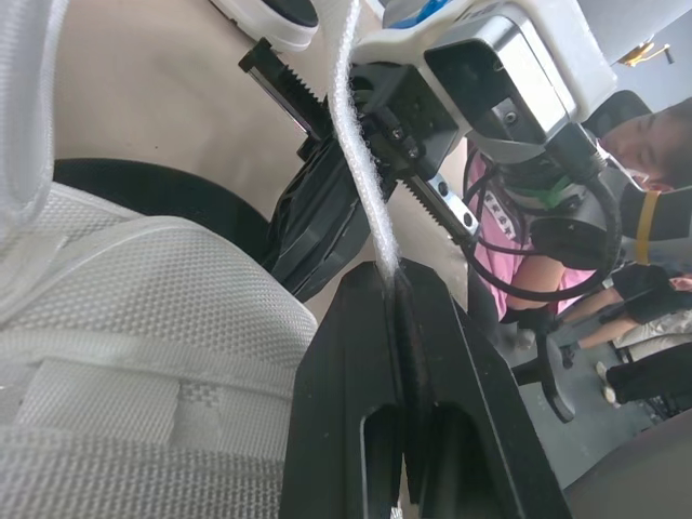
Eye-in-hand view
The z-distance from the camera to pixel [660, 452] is 21.1 centimeters.
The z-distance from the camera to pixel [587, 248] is 30.8 centimeters.
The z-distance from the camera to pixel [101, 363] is 7.9 centimeters.
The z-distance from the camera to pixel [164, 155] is 18.0 centimeters.
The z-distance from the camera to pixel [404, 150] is 15.2 centimeters.
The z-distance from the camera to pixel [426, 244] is 34.2 centimeters.
